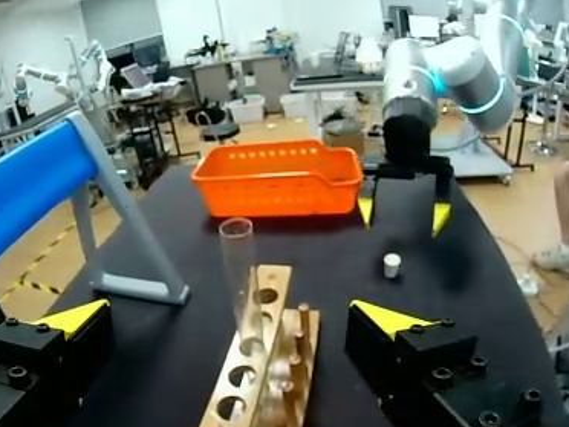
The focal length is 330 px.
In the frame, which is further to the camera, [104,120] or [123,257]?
[104,120]

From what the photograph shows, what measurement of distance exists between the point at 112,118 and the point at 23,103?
3.066 feet

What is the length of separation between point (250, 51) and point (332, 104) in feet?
6.64

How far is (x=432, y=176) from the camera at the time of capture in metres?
0.65

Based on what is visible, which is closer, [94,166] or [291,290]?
[94,166]

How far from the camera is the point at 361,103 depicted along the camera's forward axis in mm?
3660

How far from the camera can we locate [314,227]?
0.54 metres

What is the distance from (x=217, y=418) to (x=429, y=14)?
19.029ft

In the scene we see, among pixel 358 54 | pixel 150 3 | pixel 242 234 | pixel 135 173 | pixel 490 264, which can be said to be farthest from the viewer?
pixel 150 3

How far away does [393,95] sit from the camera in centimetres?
44.2

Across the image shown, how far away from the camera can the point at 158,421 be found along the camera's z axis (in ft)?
0.88

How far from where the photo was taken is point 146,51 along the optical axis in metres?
4.91

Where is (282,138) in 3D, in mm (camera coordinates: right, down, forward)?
(-13, -727, 3119)

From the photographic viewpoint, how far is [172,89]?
217.6 cm

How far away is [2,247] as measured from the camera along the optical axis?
18.8 cm

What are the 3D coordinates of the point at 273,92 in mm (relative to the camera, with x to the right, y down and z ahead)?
(-107, -1438, 3703)

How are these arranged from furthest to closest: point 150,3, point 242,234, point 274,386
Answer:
point 150,3, point 274,386, point 242,234

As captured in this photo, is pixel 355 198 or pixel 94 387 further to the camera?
pixel 355 198

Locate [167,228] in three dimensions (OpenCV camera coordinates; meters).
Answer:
(-0.214, 0.030, 0.572)

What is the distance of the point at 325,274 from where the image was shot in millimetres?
448

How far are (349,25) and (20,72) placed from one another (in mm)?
4562

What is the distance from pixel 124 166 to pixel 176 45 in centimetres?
355.8

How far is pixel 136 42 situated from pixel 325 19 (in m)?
3.37
